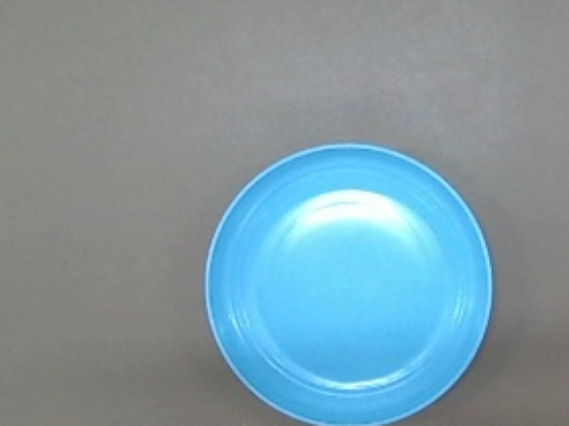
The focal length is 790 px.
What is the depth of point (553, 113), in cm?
55.9
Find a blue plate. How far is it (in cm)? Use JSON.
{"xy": [349, 288], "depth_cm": 56.4}
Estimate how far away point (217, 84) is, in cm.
56.0
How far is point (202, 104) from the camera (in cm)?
56.2
